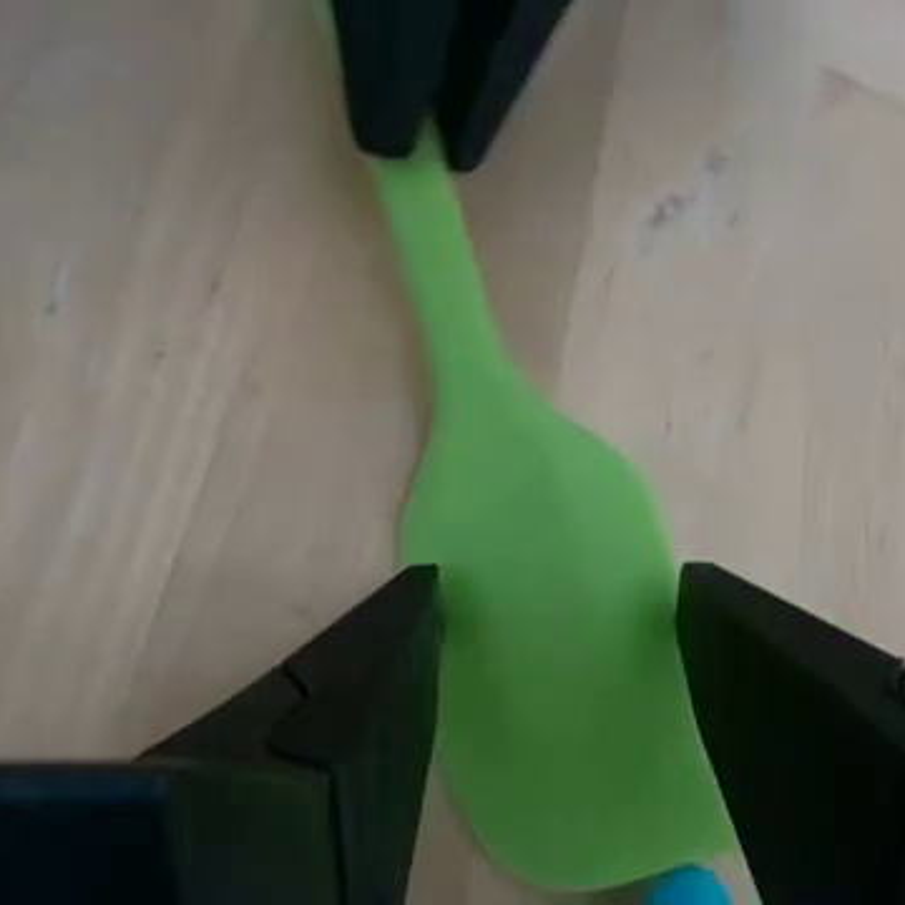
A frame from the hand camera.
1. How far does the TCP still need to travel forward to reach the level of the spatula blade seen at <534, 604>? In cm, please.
The spatula blade seen at <534, 604> is 0.5 centimetres ahead.
